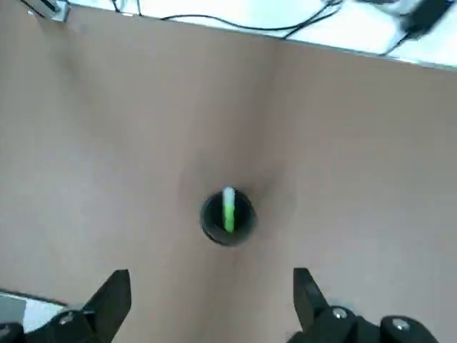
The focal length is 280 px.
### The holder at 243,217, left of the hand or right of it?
The lateral correction needed for the holder at 243,217 is to the right.

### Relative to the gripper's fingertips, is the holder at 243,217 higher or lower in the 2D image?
The holder at 243,217 is higher in the 2D image.

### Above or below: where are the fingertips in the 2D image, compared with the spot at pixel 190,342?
The fingertips appear above the spot at pixel 190,342 in the 2D image.

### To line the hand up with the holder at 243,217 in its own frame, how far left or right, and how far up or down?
The in-plane displacement from the gripper axis to the holder at 243,217 amounts to 33 mm right and 64 mm down.

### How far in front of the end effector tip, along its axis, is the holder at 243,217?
Depth-wise, along the approach, the holder at 243,217 lies in front of the fingers by 331 mm.

